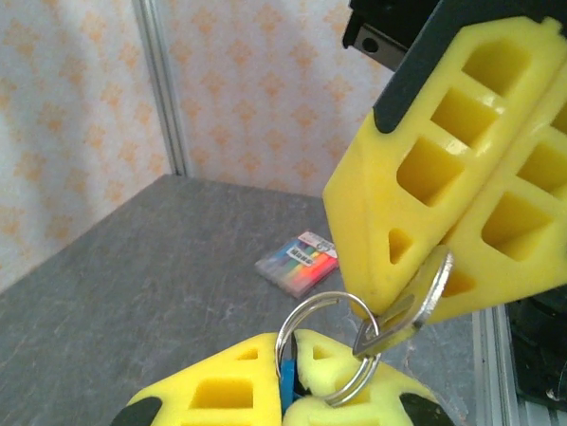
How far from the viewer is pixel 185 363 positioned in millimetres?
473

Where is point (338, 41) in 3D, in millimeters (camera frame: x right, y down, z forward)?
(101, -319, 690)

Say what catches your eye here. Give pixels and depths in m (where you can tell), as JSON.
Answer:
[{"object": "blue tag", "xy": [286, 388], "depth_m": 0.068}, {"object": "ring", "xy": [309, 305]}, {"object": "small striped pack", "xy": [297, 263], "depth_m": 0.603}, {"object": "key", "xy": [418, 303], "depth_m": 0.062}]

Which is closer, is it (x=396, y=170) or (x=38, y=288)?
(x=396, y=170)

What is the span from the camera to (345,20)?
667 millimetres

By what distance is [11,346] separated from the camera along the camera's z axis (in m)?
0.508

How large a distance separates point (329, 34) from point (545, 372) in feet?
2.033

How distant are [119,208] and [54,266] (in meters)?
0.193

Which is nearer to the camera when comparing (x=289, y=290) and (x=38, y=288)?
(x=289, y=290)

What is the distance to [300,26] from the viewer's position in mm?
700

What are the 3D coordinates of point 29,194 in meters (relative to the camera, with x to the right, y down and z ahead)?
(-0.432, -0.032, 0.631)

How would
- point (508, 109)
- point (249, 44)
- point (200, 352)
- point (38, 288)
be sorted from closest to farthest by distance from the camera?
point (508, 109)
point (200, 352)
point (38, 288)
point (249, 44)

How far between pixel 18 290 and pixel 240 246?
1.202ft

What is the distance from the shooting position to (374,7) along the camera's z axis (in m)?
0.112

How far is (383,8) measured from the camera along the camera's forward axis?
111mm

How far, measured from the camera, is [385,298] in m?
0.069

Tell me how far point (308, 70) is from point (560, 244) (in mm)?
731

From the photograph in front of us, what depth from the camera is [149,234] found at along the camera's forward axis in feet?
2.360
